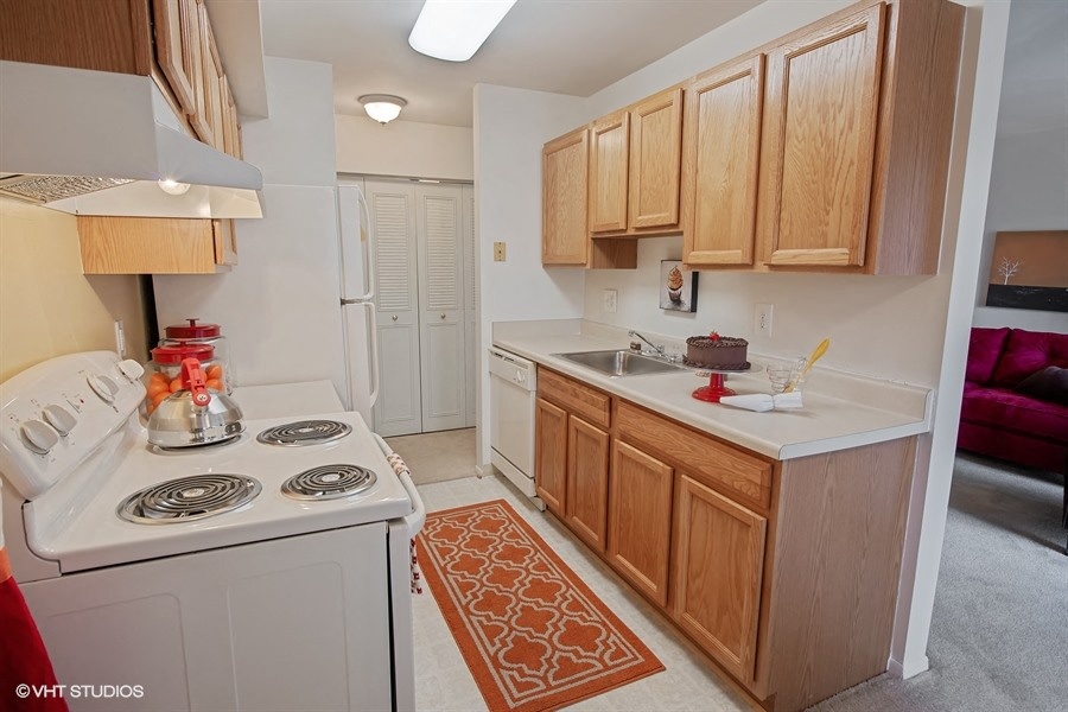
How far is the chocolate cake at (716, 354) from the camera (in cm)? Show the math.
Endpoints: (686, 349), (747, 353)
Physical size ~ 22.8 cm
Size in the image = sqrt((747 - 686)**2 + (353 - 349)**2) = 61 px
Focal length ~ 560 px
Distance from the camera = focal length * physical size / size in the image = 560 * 22.8 / 61 = 209.3 cm
